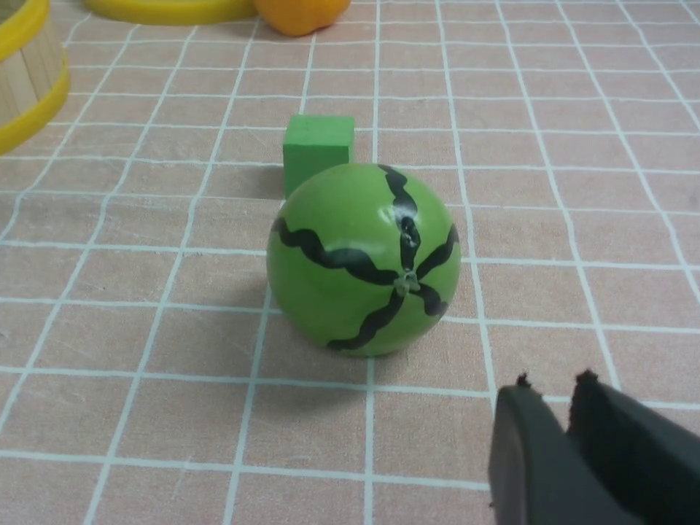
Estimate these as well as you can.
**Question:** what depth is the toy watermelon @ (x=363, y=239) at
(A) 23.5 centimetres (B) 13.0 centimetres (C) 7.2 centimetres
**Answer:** A

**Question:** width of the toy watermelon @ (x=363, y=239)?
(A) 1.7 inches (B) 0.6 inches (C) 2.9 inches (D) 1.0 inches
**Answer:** C

